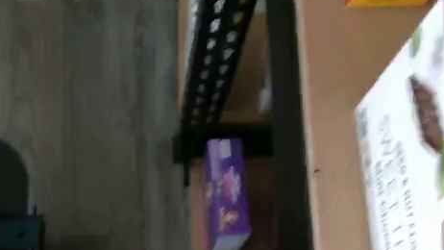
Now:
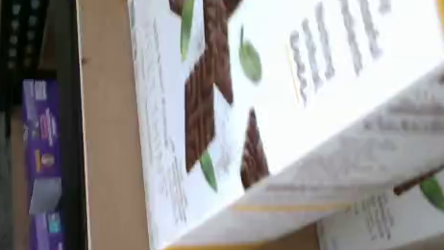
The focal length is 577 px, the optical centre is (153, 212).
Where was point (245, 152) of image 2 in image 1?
out of view
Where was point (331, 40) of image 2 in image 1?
out of view
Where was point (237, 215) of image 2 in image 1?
out of view
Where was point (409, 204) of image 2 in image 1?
out of view
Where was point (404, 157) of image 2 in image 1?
out of view
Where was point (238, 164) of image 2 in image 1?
out of view
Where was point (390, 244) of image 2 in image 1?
out of view
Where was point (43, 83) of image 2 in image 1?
[228, 141]
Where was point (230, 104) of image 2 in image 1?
out of view
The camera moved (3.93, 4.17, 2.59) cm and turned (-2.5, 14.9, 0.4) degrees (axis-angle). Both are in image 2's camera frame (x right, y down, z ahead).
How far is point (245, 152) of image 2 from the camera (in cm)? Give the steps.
In image 1: out of view, so can't triangulate
Depth by eye ≈ 17.7 cm
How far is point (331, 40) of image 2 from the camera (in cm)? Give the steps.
In image 1: out of view, so can't triangulate
Depth by eye ≈ 13.3 cm
